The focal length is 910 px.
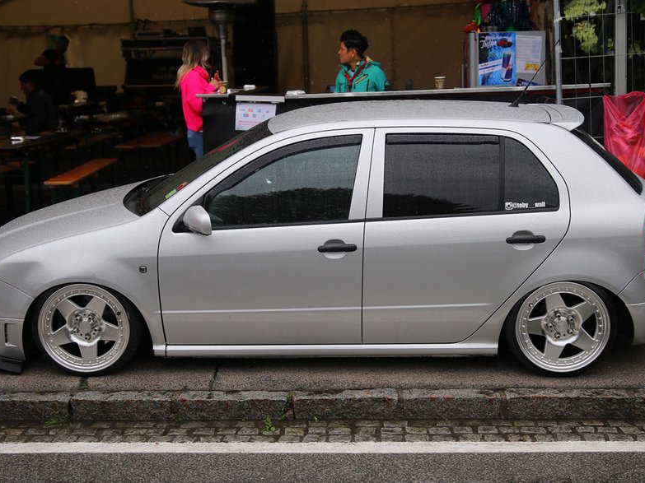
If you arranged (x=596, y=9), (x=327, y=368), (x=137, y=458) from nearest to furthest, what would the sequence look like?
1. (x=137, y=458)
2. (x=327, y=368)
3. (x=596, y=9)

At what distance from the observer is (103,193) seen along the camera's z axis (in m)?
6.42

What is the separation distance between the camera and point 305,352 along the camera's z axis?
546cm

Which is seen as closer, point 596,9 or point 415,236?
point 415,236

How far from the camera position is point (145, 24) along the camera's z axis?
580 inches

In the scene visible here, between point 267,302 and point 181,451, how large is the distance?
39.9 inches

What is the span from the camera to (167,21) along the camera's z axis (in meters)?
14.8

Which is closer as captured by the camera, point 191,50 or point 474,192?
point 474,192

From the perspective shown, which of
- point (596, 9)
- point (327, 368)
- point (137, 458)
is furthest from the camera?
point (596, 9)

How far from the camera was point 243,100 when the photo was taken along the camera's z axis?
8610 mm

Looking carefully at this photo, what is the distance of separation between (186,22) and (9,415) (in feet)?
34.4

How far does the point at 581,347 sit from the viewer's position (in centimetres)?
534

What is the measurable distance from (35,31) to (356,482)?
41.4 feet

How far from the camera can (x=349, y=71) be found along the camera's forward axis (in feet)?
29.9

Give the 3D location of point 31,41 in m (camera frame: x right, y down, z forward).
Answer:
(-4.83, -3.32, 15.19)

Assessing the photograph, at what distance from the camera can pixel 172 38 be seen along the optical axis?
14901 millimetres

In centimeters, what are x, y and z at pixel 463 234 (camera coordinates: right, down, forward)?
(81, -4, 521)

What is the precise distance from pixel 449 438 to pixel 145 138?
9775 mm

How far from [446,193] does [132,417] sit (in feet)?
7.24

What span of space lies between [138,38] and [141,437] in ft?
35.8

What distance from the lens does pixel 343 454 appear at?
4694 millimetres

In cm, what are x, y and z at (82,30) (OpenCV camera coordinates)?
(-394, -346, 1503)

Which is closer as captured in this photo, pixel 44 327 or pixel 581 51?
pixel 44 327
